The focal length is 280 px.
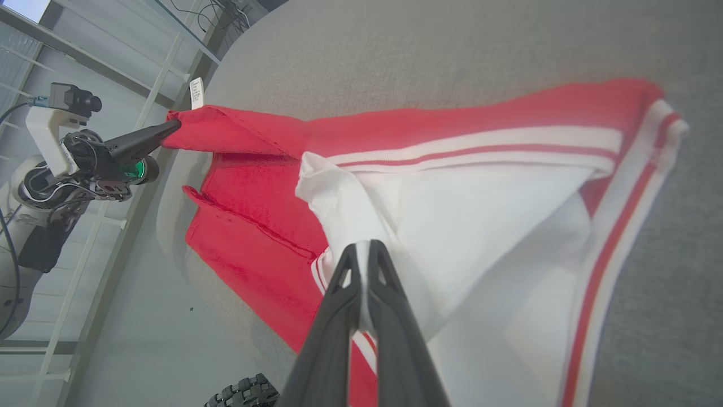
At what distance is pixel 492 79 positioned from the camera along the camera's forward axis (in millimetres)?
174

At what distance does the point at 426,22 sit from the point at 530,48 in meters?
0.115

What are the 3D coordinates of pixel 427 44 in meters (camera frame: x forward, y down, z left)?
(0.229, -0.152, -0.055)

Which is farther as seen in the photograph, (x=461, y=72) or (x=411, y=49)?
(x=411, y=49)

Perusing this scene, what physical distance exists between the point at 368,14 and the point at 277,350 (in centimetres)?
37.2

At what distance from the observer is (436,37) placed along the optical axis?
0.738 feet

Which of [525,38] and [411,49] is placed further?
[411,49]

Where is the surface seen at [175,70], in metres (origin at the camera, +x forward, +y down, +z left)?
(1.589, -0.908, 1.081)

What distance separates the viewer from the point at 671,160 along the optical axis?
0.312 ft

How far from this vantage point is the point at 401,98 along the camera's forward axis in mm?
223

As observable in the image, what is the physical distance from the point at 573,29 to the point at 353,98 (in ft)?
0.567

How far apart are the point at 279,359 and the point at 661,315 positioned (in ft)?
0.800

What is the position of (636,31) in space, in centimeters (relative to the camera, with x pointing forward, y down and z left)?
(13.1, -9.8, -14.0)

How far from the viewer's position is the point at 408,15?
0.266 meters

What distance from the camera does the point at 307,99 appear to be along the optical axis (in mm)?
333

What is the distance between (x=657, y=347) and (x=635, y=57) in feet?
0.437

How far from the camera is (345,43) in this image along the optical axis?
12.99 inches

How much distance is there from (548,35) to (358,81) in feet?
0.544

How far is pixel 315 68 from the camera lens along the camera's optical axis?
355 millimetres

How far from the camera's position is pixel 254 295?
25.6 cm
